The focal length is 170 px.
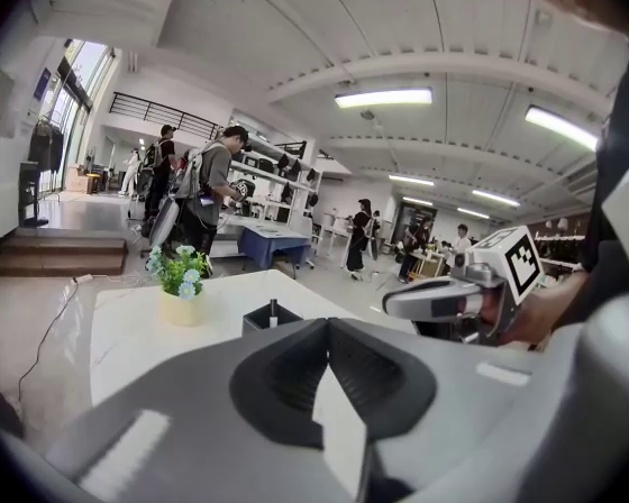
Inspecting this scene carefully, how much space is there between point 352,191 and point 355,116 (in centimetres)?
297.0

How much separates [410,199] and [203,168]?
6.029 m

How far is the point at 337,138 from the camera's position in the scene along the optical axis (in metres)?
3.561

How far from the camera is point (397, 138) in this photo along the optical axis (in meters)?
2.768

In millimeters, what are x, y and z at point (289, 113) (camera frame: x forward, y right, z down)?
(2695, -519, -2688)

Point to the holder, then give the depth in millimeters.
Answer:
(271, 319), 338 millimeters

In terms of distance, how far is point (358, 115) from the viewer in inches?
94.53

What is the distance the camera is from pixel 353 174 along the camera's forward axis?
16.993 ft

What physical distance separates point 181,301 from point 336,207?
18.304 ft

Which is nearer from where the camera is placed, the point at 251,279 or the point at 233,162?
the point at 251,279

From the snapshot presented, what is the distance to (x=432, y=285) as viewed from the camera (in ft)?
0.642

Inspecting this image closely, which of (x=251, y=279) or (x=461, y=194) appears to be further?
(x=461, y=194)

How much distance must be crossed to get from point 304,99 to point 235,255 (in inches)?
112.56

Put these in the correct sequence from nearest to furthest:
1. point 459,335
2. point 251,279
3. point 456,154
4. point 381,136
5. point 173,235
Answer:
point 459,335 → point 251,279 → point 173,235 → point 456,154 → point 381,136

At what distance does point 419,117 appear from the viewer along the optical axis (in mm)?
1890

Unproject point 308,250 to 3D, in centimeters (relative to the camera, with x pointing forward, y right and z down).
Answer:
(247.8, -9.1, -0.7)

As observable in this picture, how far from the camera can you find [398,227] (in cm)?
576.6

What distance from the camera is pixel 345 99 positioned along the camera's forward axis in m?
1.648
